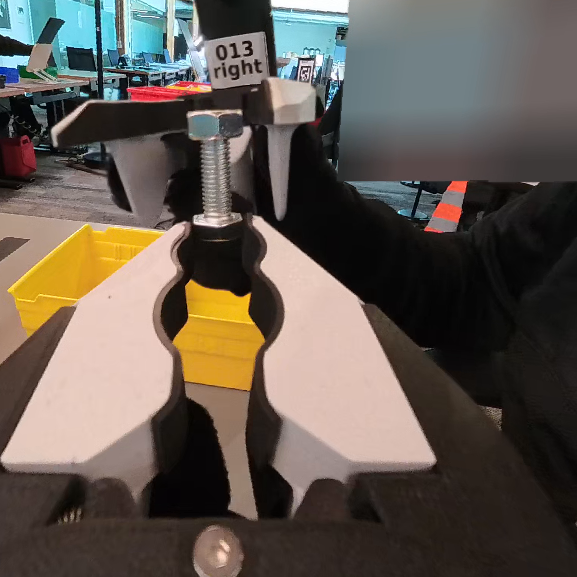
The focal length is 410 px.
Input: How far is the point at (164, 461) away from the point at (261, 298) in centimeters?
Output: 4.6
Input: Say which is nearer to the lens: the point at (142, 294) or the point at (18, 325).
Output: point at (142, 294)
Input: Check if the point at (71, 313) is closer to camera than the point at (124, 145). Return a boolean.
Output: True
Input: Tell me the distance between the camera and the point at (261, 298). Report lengths in centimeters.
Output: 10.6
Input: Tell me the distance between the point at (18, 325) and the point at (124, 145). Report lengths in centimeters.
Output: 45.8
Input: How far is the point at (142, 294) located from the point at (71, 313) in centimeters?
Output: 1.6
Input: How far away does the point at (164, 461) sit from the point where this was shot in centimeters?
Output: 7.3
